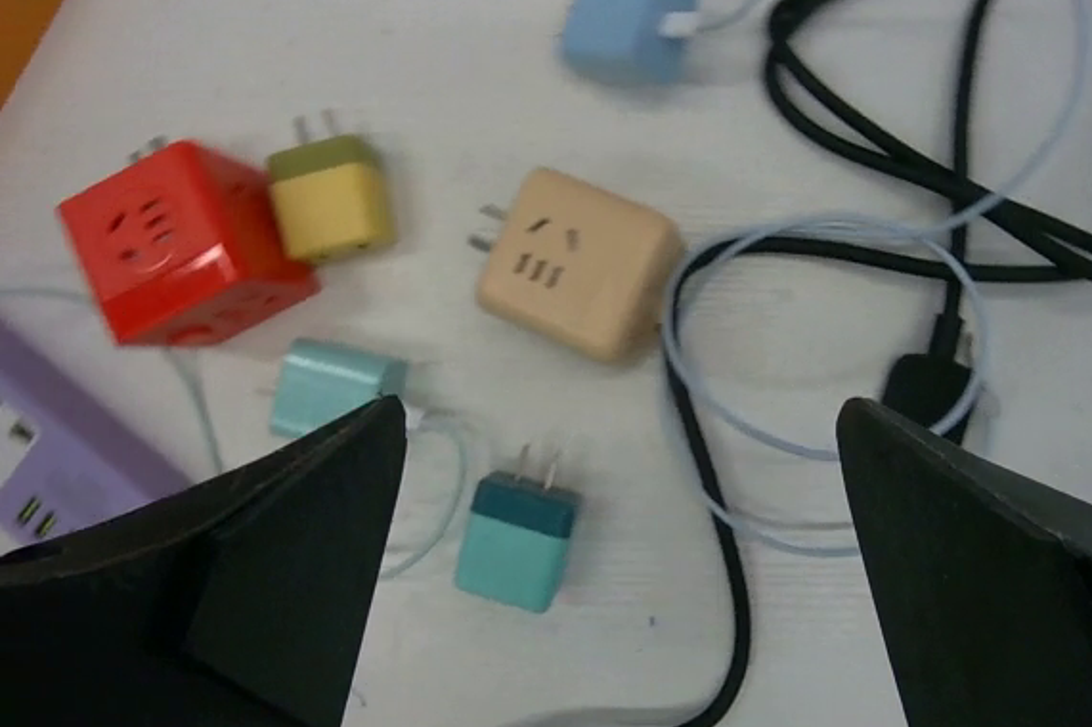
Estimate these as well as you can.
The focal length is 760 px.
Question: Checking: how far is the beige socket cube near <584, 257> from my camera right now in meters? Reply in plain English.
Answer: The camera is 0.26 meters from the beige socket cube near <584, 257>.

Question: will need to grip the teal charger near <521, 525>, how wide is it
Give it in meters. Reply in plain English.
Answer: About 0.04 meters, judging by the image.

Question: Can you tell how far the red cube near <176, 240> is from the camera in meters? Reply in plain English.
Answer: That's 0.27 meters.

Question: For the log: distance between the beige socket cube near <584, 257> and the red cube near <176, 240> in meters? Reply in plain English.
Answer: About 0.15 meters, straight-line.

